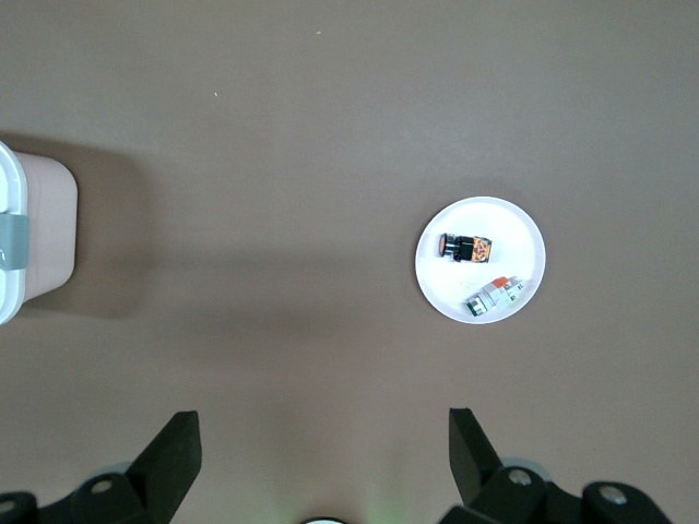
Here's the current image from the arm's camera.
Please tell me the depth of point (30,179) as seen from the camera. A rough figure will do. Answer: Its depth is about 0.51 metres.
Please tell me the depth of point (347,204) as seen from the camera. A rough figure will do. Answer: Its depth is about 0.62 metres.
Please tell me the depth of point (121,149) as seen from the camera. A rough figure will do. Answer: Its depth is about 0.62 metres.
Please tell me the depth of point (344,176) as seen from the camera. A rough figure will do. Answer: Its depth is about 0.61 metres.
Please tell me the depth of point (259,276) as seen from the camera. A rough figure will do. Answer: Its depth is about 0.64 metres.
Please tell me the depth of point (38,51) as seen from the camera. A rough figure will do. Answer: Its depth is about 0.60 metres.
